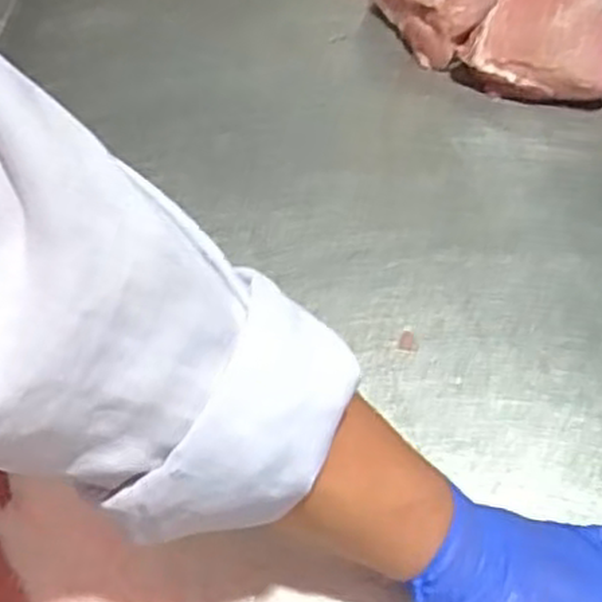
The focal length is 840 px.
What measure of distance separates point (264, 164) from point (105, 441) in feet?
1.345

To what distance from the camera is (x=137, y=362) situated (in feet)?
0.972

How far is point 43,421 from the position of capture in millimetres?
288

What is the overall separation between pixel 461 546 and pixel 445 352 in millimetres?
211

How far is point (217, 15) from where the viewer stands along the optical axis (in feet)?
2.568

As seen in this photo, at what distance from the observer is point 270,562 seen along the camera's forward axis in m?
0.423

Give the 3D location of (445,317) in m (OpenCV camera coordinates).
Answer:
(0.102, 0.012, 0.589)

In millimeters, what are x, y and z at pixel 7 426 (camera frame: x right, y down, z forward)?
(-96, 41, 281)

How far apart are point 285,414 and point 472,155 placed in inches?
16.84

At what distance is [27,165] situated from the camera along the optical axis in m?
0.262

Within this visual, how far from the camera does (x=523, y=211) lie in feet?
2.098

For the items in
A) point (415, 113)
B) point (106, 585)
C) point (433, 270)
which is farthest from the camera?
point (415, 113)

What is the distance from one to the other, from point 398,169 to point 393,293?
0.123m

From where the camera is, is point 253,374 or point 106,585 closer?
point 253,374

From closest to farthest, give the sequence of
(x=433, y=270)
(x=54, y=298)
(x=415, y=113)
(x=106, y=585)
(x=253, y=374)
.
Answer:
(x=54, y=298)
(x=253, y=374)
(x=106, y=585)
(x=433, y=270)
(x=415, y=113)

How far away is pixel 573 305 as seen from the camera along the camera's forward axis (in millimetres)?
591

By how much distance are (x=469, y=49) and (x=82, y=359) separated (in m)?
0.554

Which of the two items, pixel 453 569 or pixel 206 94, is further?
pixel 206 94

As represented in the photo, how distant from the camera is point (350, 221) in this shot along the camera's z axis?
64.1cm

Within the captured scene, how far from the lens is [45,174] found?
0.264 m

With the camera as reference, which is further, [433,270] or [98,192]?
[433,270]

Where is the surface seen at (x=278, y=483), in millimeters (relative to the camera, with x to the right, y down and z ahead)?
(-8, 68, 319)

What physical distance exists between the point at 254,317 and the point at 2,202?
102mm
